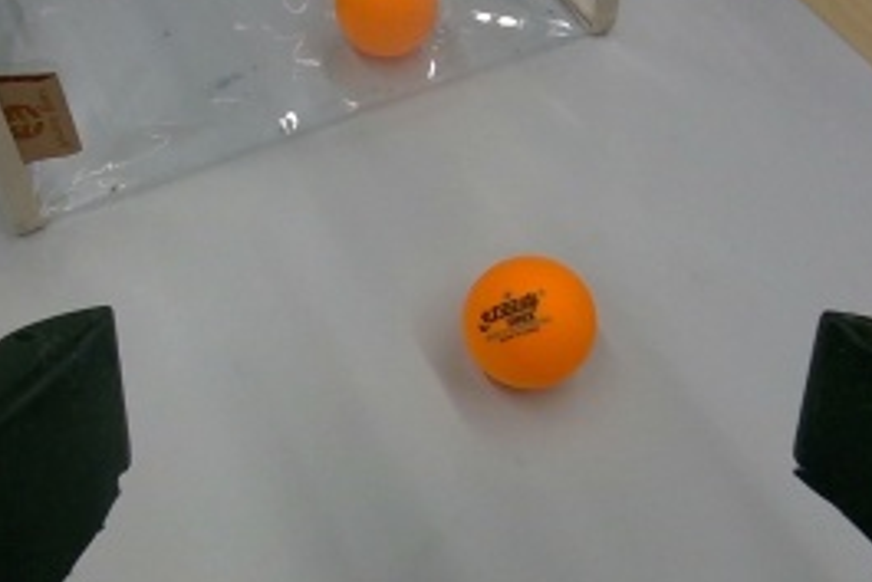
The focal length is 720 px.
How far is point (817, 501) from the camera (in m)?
0.216
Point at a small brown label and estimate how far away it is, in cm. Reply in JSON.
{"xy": [31, 97], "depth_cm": 20.5}
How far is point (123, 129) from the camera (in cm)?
26.4
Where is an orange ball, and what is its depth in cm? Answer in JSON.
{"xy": [531, 327], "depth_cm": 19.8}
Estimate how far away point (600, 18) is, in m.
0.302
